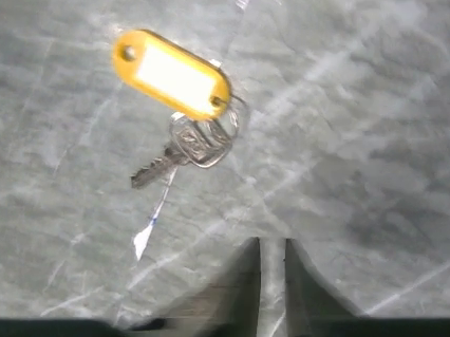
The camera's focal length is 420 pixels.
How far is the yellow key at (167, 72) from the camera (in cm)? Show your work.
Actual size ≈ 5.0 cm
Edges: (115, 44), (227, 105)
Apparent size = √((227 - 115)² + (105 - 44)²) = 128 px
Distance = focal length · actual size / apparent size = 420 · 5.0 / 128 = 16.4 cm
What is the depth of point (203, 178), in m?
0.186
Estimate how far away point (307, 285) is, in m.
0.099
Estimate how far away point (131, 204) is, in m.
0.198
